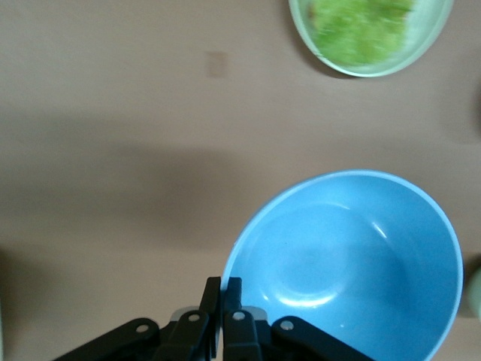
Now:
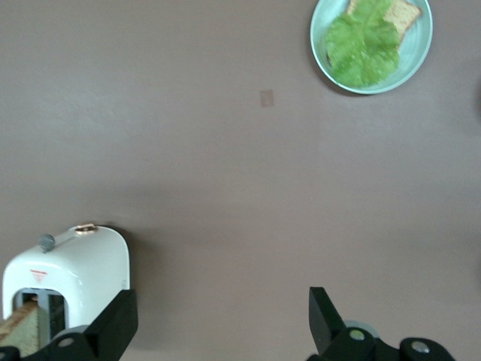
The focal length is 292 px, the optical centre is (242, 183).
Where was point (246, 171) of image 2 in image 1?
[180, 170]
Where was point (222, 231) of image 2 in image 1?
[144, 249]
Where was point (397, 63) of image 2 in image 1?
[400, 38]
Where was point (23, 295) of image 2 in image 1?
out of view
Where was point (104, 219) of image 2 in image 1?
out of view
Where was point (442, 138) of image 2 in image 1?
[431, 144]
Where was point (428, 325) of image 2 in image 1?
hidden
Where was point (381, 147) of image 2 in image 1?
[361, 149]
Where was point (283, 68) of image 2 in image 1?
[245, 21]
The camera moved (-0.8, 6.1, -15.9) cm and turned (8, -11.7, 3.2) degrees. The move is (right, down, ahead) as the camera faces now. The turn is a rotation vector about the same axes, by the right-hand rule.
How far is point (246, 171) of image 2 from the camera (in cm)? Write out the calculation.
Match in image 1: (180, 170)
Lens distortion: small
Corrected for the turn = (180, 170) rotated by (-8, 11.7, -3.2) degrees = (241, 213)
Disparity in y = 213 - 171 = 42 px
Pixels from centre = 213 - 183 = 30 px
Depth = (focal length * move down - pixels from centre * move ahead) / disparity = (292 * 6.1 - 30 * (-15.9)) / 42 = (1781.2 - (-477)) / 42 = 2258.2 / 42 = 53.8 cm
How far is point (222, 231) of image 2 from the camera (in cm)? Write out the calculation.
Match in image 1: (144, 249)
Lens distortion: small
Corrected for the turn = (144, 249) rotated by (-8, 11.7, -3.2) degrees = (209, 293)
Disparity in y = 293 - 231 = 62 px
Pixels from centre = 293 - 183 = 110 px
Depth = (focal length * move down - pixels from centre * move ahead) / disparity = (292 * 6.1 - 110 * (-15.9)) / 62 = (1781.2 - (-1749)) / 62 = 3530.2 / 62 = 56.9 cm
